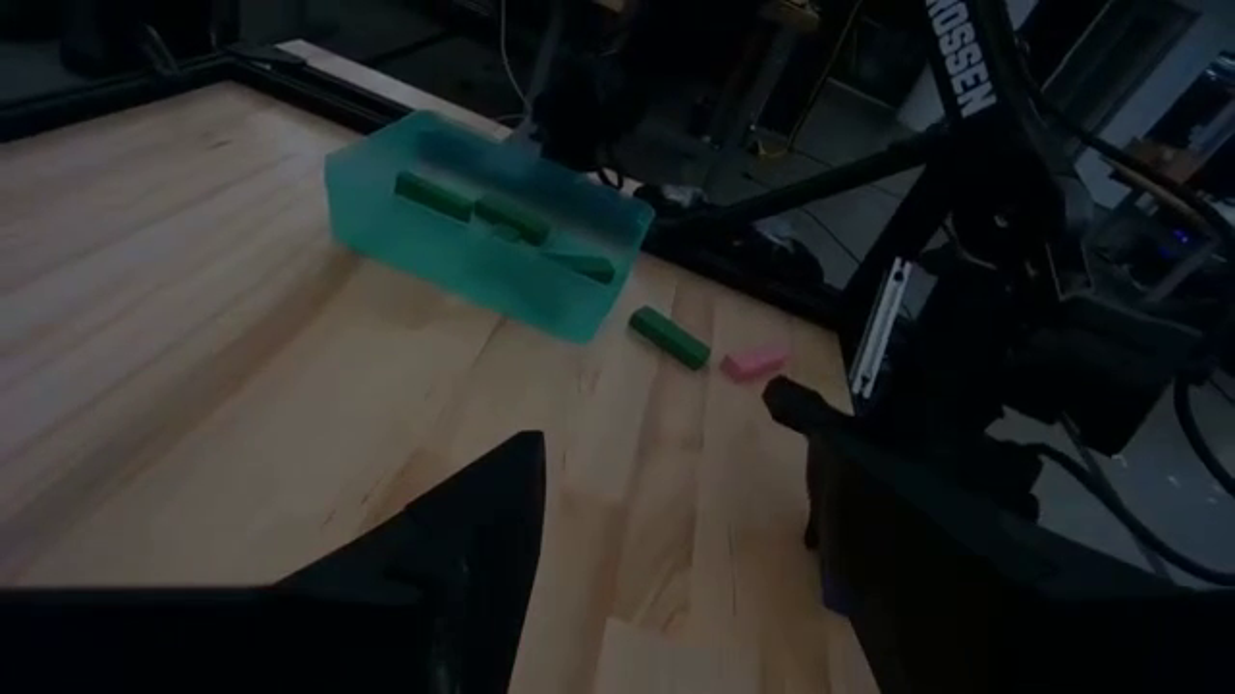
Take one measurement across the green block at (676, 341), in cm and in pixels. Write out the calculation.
Physical size ≈ 7.7 cm
Endpoints: (636, 313), (705, 362)
Size in the image = √((705 − 636)² + (362 − 313)²) = 85 px
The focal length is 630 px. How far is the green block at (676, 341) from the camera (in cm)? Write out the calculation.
Depth = focal length × physical size / size in the image = 630 × 7.7 / 85 = 57.1 cm
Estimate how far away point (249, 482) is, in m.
0.335
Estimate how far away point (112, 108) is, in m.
0.548
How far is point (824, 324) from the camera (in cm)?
71.5
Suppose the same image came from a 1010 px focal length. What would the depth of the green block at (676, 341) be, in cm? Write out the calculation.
Depth = focal length × physical size / size in the image = 1010 × 7.7 / 85 = 91.5 cm
